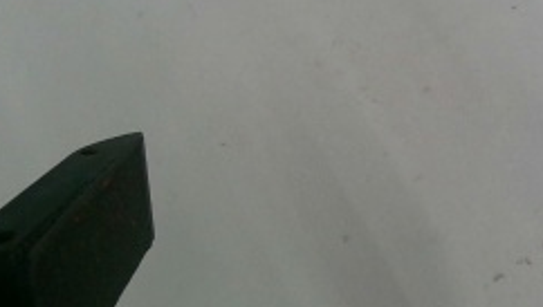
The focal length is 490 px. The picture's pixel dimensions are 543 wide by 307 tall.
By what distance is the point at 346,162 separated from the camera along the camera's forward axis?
18.6 centimetres

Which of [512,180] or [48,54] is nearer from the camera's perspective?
[512,180]

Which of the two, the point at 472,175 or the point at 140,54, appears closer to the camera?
the point at 472,175

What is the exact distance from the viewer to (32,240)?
65 millimetres

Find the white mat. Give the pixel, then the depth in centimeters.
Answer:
(328, 25), 19.4 centimeters

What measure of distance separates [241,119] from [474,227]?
98 millimetres

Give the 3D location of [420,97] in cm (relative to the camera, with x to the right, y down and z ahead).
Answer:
(5.9, -2.2, 18.5)

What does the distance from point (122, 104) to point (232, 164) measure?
0.051 metres

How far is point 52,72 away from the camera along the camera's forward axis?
8.13 inches

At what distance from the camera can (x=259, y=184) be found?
190 millimetres

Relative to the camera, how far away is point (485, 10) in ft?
0.610

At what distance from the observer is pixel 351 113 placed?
18.8cm

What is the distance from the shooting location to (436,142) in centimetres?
18.3

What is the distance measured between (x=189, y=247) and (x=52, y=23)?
11.0cm

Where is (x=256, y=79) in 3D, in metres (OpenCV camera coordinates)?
(-0.005, -0.030, 0.195)

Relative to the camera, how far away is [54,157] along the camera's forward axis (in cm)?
20.2

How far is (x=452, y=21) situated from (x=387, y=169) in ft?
0.215
